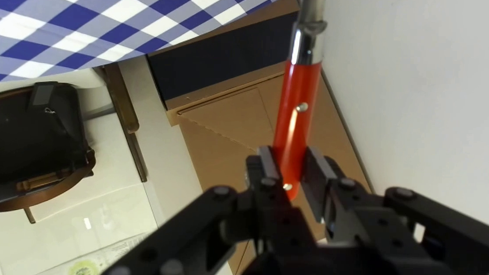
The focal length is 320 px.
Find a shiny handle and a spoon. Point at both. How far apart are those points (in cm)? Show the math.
Shiny handle: pixel (293, 126), depth ≈ 14.4 cm
Spoon: pixel (301, 78), depth ≈ 13.1 cm
Difference in the image plane ≈ 1.9 cm
Depth difference = 14.4 - 13.1 = 1.3 cm
Straight-line distance = sqrt(difference in the image plane^2 + depth difference^2) = sqrt(1.9^2 + 1.3^2) = 2.3 cm
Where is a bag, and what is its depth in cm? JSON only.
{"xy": [13, 135], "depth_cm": 96.4}
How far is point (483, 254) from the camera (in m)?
0.096
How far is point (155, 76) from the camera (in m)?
1.014
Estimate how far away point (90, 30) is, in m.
0.415
